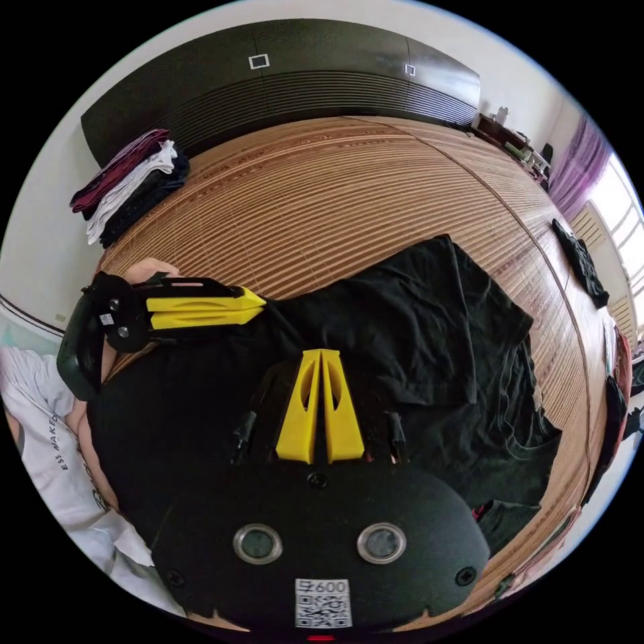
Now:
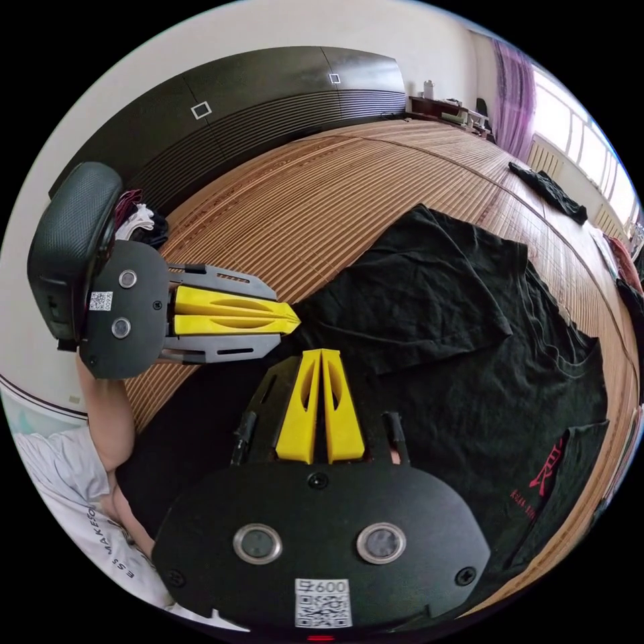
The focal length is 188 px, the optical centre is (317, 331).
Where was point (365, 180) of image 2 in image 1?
[400, 185]
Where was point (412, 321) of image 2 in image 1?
[384, 358]
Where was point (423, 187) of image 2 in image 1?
[456, 214]
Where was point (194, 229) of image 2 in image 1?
[211, 183]
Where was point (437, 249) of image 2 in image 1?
[441, 290]
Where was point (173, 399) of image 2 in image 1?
[149, 358]
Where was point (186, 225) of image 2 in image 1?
[205, 176]
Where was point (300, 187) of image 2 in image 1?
[330, 171]
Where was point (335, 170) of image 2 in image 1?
[372, 164]
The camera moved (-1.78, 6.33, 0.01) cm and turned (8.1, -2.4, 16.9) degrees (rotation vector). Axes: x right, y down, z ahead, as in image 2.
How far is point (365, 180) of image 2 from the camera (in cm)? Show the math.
Same point in image 1: (400, 185)
Lens distortion: too large to triangulate
Depth by eye ≈ 47.4 cm
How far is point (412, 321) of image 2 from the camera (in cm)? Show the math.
Same point in image 1: (384, 358)
Lens distortion: too large to triangulate
Depth by eye ≈ 28.0 cm
